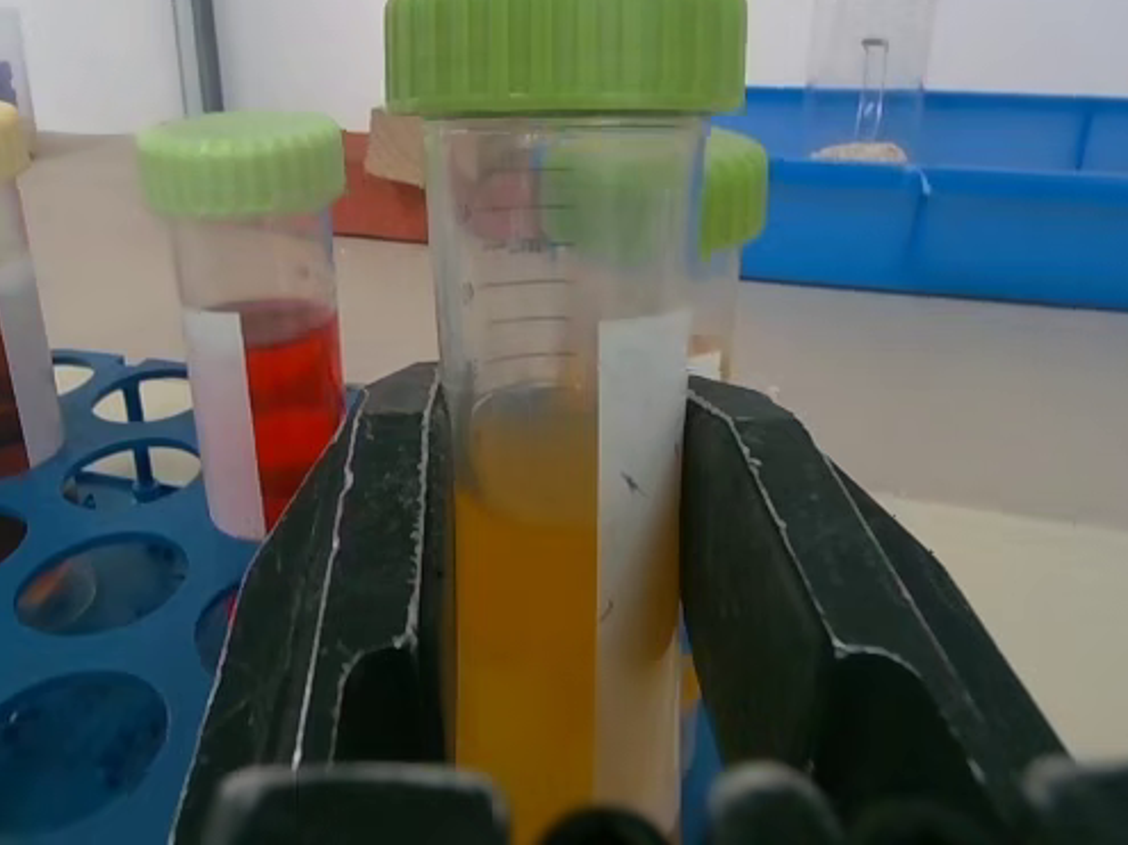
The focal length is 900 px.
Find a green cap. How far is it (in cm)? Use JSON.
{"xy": [541, 35], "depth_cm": 7.0}
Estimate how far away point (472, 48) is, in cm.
7.2
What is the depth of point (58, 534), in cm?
16.1
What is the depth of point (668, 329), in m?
0.079
